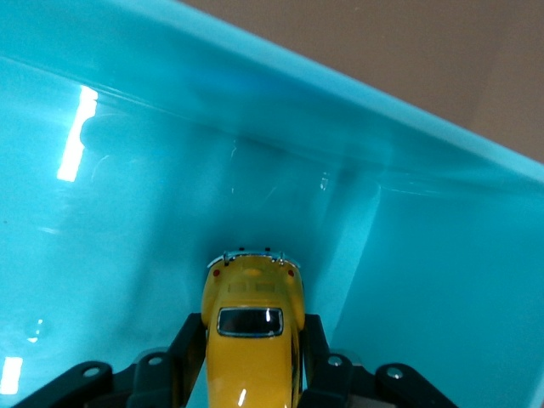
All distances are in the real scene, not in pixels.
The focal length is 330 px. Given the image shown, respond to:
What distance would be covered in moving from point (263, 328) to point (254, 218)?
0.059m

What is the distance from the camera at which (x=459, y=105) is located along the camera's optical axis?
0.628ft

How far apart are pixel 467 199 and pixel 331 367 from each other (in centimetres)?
9.0

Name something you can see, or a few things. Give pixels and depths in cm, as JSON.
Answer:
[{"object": "yellow beetle car", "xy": [252, 337], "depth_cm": 12.6}]

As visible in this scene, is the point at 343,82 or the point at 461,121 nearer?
the point at 343,82

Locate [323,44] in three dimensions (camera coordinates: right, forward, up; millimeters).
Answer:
(24, 161, 80)

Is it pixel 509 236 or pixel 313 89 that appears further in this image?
pixel 509 236

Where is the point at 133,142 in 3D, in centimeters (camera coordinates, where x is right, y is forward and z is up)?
(-6.4, 14.7, 2.9)

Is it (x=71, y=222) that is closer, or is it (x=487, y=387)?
(x=487, y=387)

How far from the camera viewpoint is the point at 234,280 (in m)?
0.139

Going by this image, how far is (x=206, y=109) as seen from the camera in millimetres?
131

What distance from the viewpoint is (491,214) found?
0.425 ft

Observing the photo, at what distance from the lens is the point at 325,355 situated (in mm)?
120

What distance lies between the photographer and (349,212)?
18.6 centimetres

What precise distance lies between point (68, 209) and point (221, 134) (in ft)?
0.249

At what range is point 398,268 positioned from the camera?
17.0cm

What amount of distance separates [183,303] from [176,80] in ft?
0.366

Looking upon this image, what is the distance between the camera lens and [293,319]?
0.445 ft
